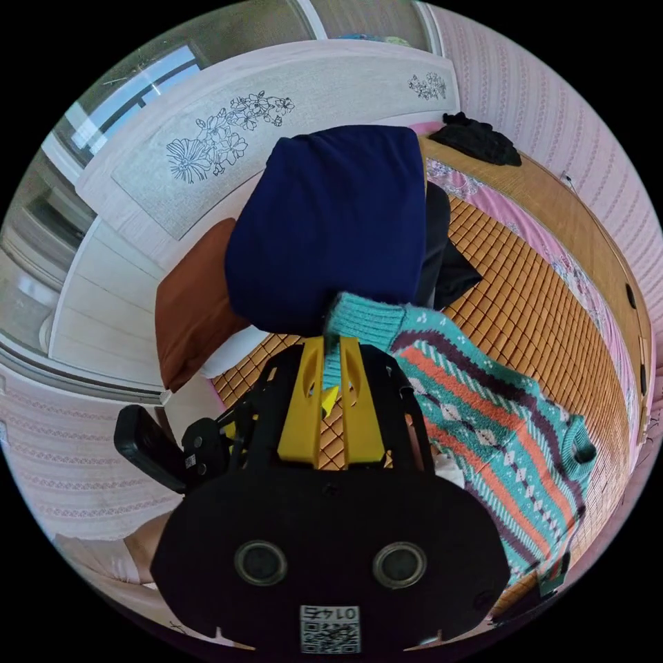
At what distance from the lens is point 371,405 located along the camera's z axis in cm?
7.5

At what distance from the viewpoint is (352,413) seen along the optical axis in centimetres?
7.2

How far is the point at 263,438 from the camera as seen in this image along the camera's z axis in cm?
6.2

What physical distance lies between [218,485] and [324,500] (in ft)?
0.11

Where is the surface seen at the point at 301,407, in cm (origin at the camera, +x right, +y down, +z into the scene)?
(-1.3, 2.8, 7.4)

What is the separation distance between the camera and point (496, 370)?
231 mm

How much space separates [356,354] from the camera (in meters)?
0.10

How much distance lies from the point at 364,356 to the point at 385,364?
0.040 ft

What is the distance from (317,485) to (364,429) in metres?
0.03

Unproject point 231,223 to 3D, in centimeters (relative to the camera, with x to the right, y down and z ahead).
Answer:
(-15.2, -16.8, 23.4)

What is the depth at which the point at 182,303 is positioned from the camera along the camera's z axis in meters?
0.20

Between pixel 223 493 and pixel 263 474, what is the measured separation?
14mm

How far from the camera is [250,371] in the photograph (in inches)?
12.32

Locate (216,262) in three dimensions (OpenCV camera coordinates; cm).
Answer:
(-14.9, -9.6, 21.0)

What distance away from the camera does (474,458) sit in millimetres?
205

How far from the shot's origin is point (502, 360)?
24.4cm

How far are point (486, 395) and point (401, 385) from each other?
257mm
